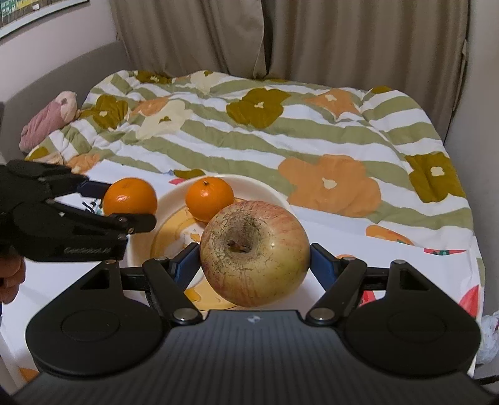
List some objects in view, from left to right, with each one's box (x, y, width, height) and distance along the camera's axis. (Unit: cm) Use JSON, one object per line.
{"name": "striped floral blanket", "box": [27, 71, 456, 204], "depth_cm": 59.2}
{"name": "beige curtain", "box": [110, 0, 156, 78], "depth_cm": 117.8}
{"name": "beige curtain", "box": [262, 0, 206, 138], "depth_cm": 75.1}

